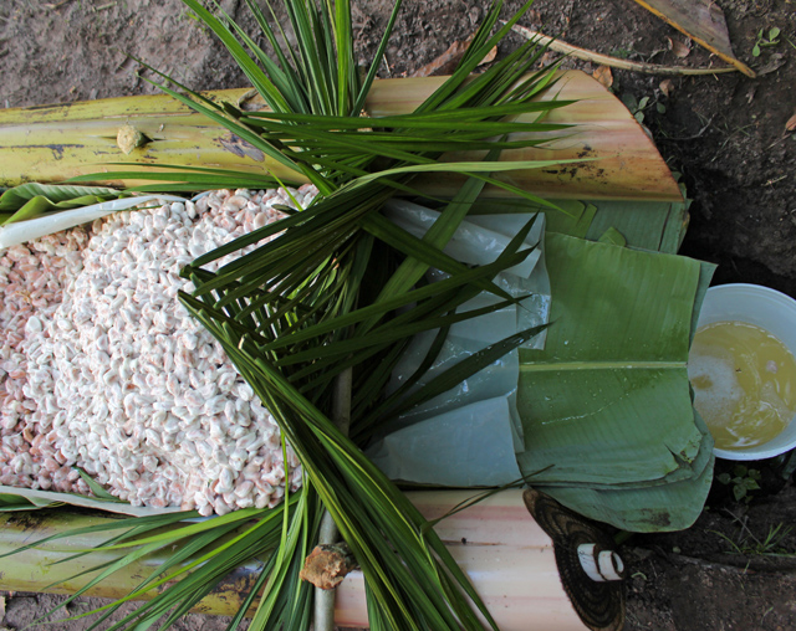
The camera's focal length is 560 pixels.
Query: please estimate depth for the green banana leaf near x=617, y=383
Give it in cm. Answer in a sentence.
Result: The green banana leaf near x=617, y=383 appears at a camera distance of 74.9 cm.
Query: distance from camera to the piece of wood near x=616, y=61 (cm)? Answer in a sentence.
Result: The distance between the lens and the piece of wood near x=616, y=61 is 88.1 cm.
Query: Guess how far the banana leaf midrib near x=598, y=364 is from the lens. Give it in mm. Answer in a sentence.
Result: Relative to the camera, the banana leaf midrib near x=598, y=364 sits at a depth of 746 mm.
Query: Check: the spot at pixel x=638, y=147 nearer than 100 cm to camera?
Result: Yes
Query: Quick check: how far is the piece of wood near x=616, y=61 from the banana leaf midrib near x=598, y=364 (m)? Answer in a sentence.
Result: The real-world distance between the piece of wood near x=616, y=61 and the banana leaf midrib near x=598, y=364 is approximately 0.491 m.
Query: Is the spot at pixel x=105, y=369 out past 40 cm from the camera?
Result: Yes
